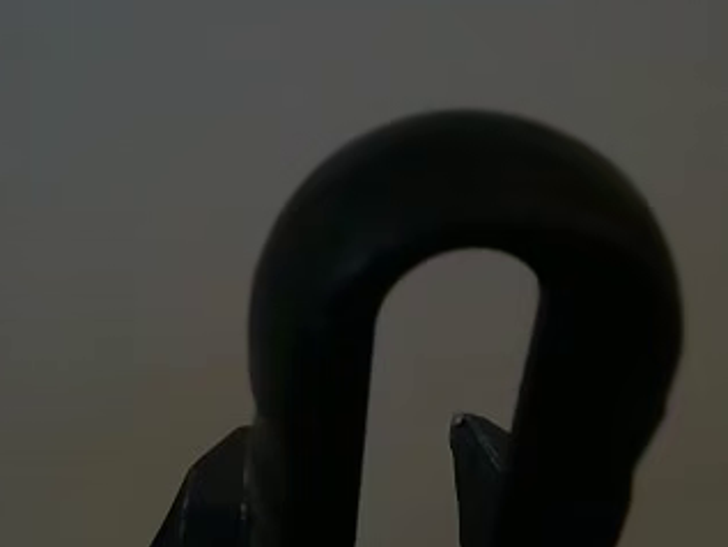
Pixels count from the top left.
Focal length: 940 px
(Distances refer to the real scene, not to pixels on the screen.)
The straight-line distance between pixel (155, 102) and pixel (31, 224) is 0.075 m.
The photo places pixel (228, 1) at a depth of 0.350 m.
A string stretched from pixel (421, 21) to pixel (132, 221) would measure 0.143 m.
